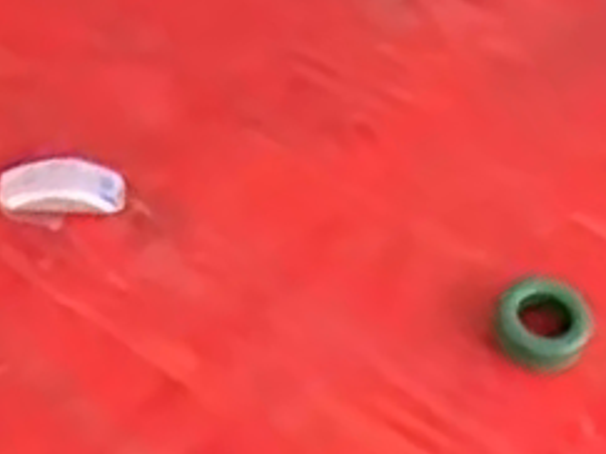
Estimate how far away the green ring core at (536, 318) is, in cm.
52.3
